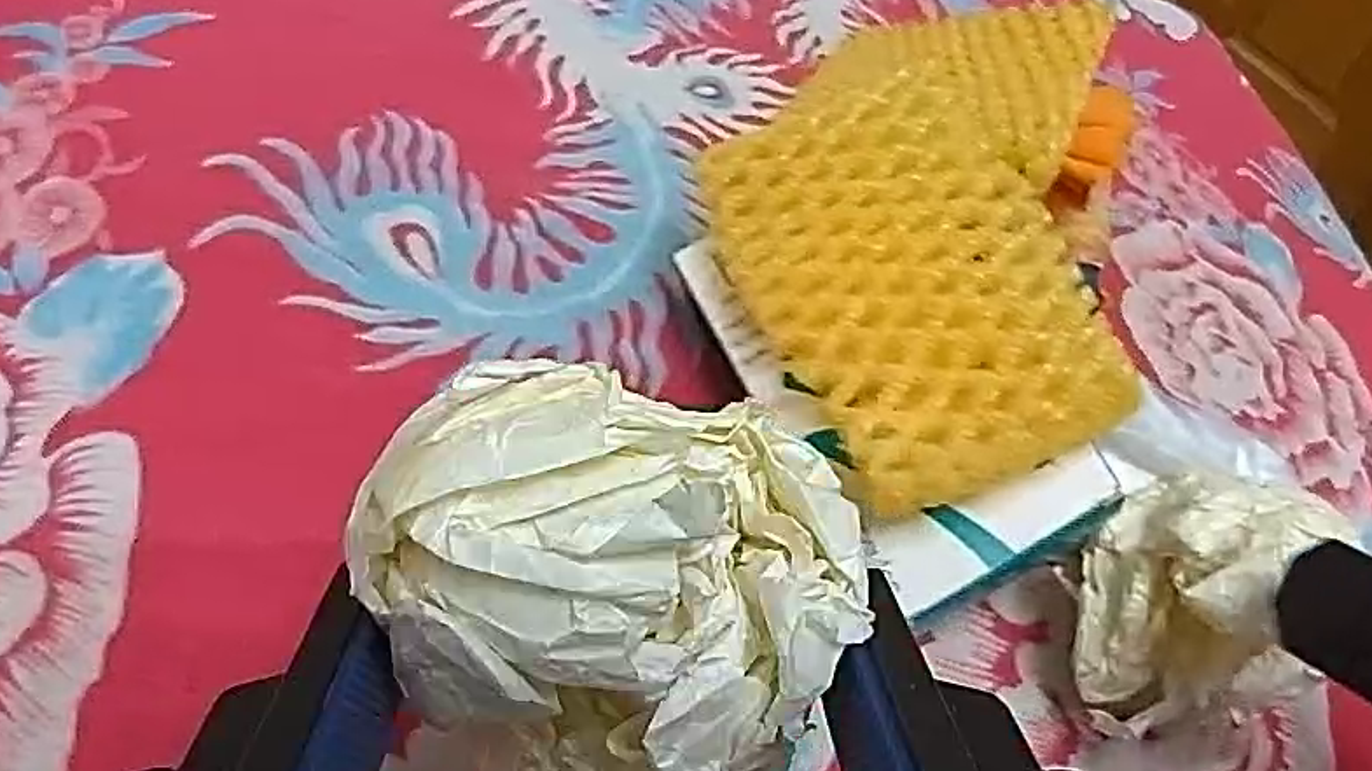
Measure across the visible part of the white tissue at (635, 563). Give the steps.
Physical span: about 4.9 cm
Opposite edges: (437, 725), (792, 436)
Span in the image = sqrt((792 - 437)^2 + (725 - 436)^2) = 458 px
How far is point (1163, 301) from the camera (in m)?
0.290
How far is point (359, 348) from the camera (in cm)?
20.3
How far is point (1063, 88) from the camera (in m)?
0.234
